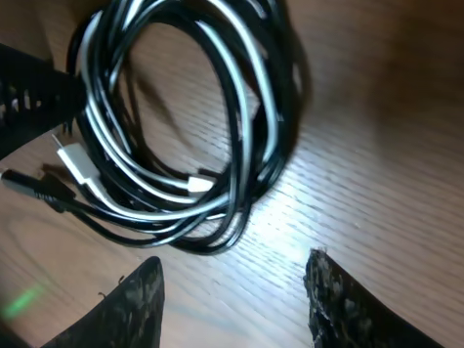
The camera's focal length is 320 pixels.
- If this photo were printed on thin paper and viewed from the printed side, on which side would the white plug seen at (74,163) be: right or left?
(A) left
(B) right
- (A)
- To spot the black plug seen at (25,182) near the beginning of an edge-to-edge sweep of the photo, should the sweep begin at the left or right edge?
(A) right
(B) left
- (B)
